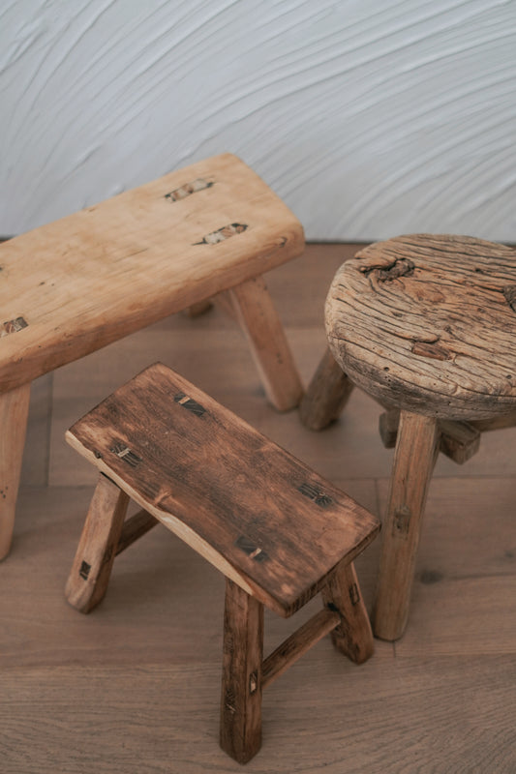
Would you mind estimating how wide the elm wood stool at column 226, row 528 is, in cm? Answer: 27.8 cm
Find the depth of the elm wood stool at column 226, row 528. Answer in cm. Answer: 134.7 cm
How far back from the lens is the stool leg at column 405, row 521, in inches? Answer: 58.9 in
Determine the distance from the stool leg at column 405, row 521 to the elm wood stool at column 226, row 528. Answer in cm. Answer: 24.6 cm
